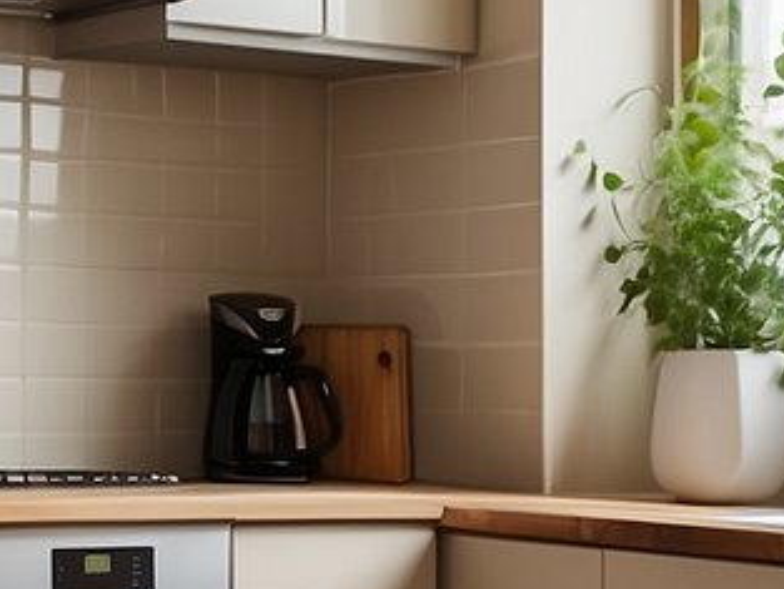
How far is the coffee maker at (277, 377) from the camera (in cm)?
410.5
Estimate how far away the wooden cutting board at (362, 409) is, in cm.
417.2
